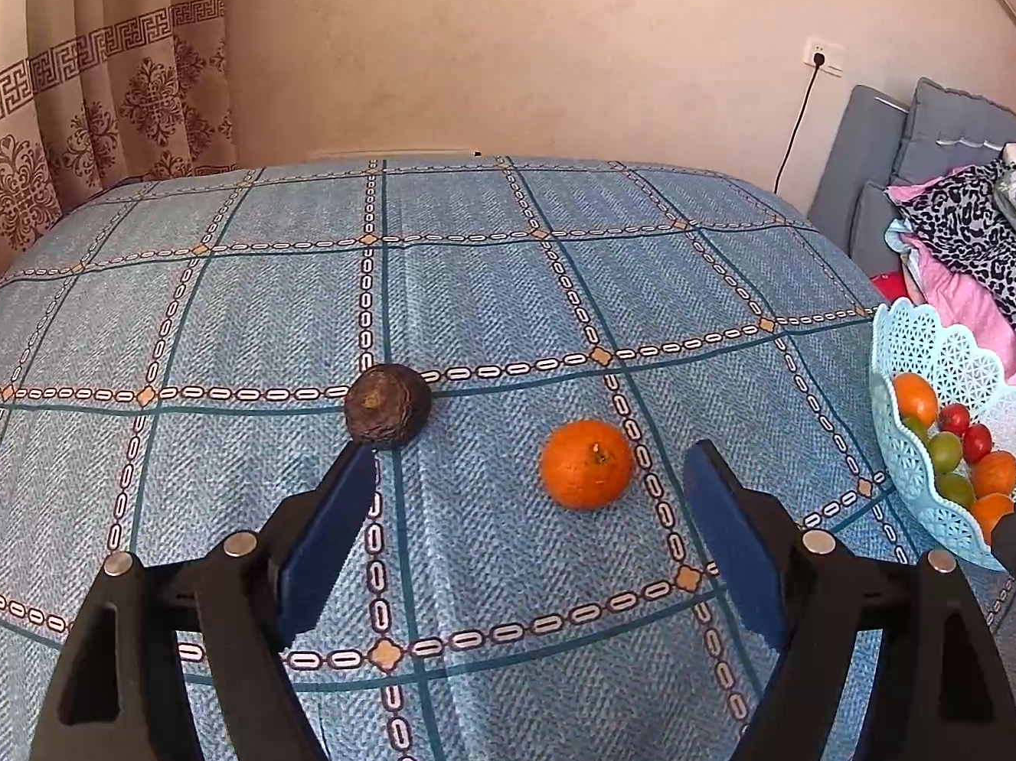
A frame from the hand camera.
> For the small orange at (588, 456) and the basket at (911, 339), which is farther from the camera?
the basket
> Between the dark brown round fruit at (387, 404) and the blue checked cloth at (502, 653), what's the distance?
11.3 cm
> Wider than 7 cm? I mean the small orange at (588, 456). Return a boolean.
false
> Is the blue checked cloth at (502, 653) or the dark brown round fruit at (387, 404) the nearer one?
the blue checked cloth
